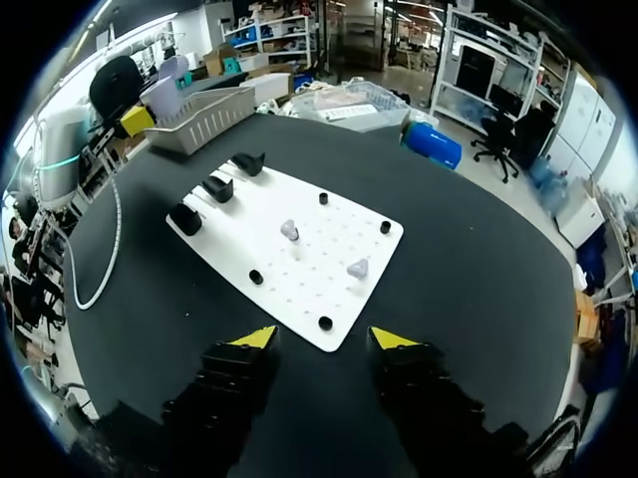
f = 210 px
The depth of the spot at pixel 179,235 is 24.0 cm.
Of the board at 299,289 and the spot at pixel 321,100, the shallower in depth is the board at 299,289.
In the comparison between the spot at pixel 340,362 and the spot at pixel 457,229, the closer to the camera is the spot at pixel 340,362.
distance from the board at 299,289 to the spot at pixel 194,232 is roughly 15.4 cm
